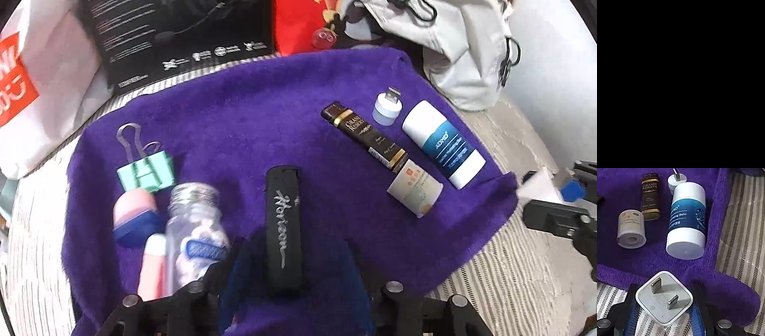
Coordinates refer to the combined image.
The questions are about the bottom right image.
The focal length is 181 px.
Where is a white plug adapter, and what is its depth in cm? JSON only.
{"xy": [665, 297], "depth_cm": 9.6}
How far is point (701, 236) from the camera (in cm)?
15.4
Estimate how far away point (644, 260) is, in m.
0.184
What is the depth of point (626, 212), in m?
0.186
